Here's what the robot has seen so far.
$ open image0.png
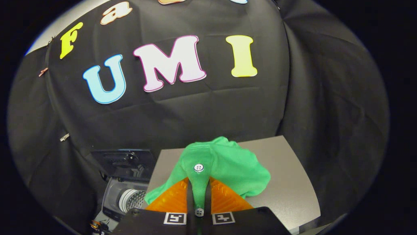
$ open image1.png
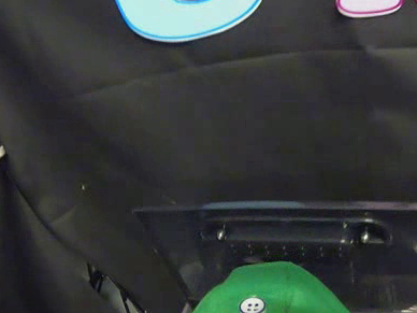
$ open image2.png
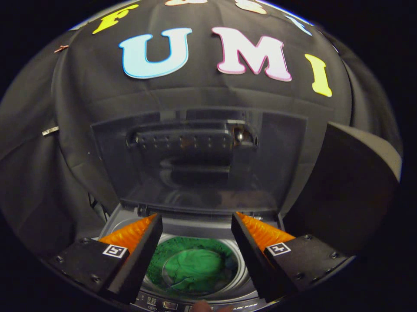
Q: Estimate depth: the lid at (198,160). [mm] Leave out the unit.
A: 203
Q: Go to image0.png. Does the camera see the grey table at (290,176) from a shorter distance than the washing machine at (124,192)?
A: Yes
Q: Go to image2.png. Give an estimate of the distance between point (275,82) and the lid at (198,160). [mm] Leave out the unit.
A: 575
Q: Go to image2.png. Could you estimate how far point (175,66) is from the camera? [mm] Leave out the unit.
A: 439
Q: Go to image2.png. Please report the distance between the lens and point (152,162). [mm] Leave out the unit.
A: 212
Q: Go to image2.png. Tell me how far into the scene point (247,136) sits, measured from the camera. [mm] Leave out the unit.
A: 185
